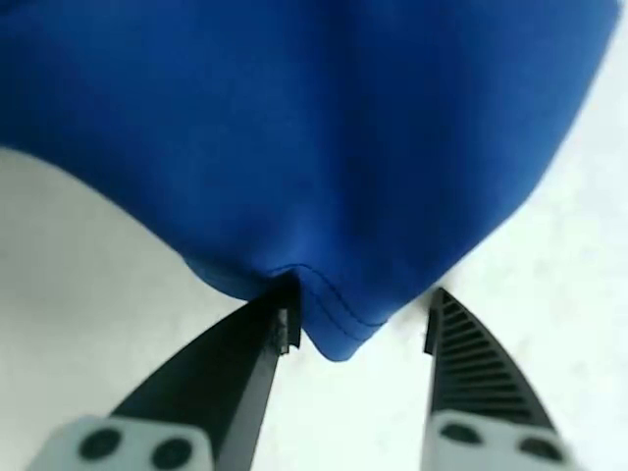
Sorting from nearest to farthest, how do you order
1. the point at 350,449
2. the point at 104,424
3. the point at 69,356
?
the point at 104,424 → the point at 69,356 → the point at 350,449

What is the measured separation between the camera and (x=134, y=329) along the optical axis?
0.415 feet

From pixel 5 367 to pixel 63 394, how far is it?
19 millimetres

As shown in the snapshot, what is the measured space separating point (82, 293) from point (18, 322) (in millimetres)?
22

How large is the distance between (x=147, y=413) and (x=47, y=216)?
5.9cm

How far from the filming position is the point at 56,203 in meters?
0.109

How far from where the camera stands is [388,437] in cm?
15.3

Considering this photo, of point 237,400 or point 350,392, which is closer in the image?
point 237,400

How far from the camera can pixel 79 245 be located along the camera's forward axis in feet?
0.372

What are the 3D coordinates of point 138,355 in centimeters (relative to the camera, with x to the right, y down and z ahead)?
(-5.4, 3.5, 13.0)

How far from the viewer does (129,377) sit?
13.4 centimetres

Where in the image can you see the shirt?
(334, 339)

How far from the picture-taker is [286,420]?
0.151 m

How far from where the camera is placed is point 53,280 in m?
0.116

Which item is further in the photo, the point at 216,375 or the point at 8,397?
the point at 8,397

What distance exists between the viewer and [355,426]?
151 millimetres

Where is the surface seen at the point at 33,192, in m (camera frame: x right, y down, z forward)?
(-0.070, -0.010, 0.107)
